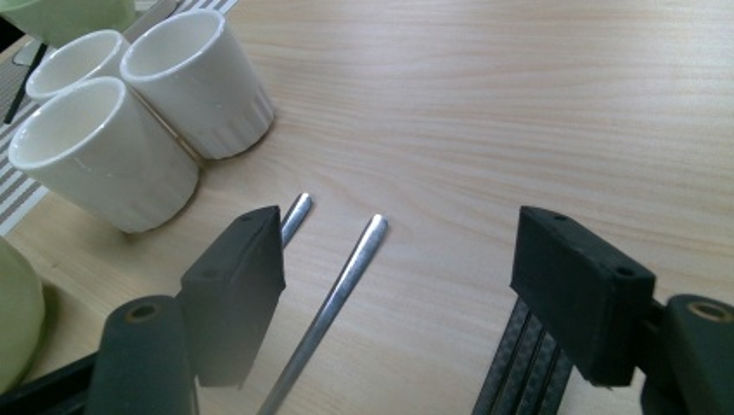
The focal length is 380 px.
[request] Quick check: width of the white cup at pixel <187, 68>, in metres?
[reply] 0.056 m.
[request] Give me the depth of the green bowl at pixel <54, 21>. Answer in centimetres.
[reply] 33.8 cm.
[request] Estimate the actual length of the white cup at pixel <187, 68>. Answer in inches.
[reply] 3.4 in.
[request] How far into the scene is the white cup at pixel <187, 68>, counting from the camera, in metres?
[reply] 0.186 m.
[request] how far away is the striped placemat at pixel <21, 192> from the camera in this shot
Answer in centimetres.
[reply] 28.4 cm.
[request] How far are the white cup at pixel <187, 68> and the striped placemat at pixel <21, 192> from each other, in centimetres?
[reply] 20.7 cm.
